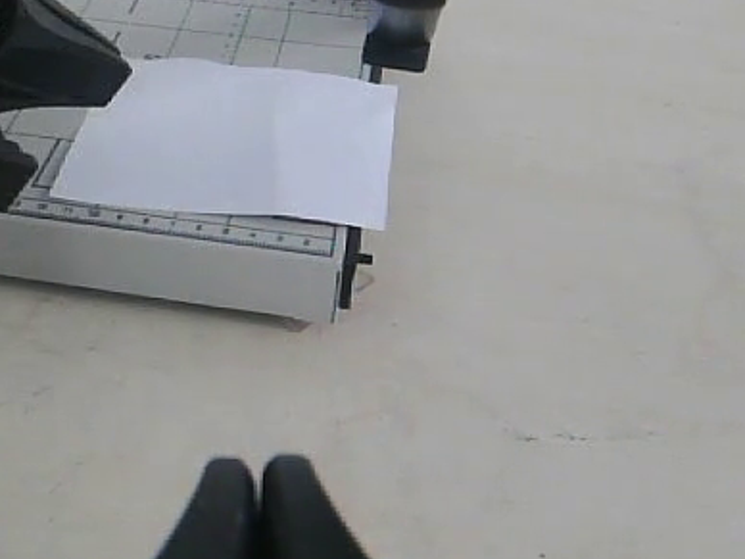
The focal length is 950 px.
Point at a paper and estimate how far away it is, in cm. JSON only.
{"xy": [240, 139], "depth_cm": 38.9}
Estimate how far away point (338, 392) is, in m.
0.343
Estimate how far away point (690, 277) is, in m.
0.395
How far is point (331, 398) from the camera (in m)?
0.341
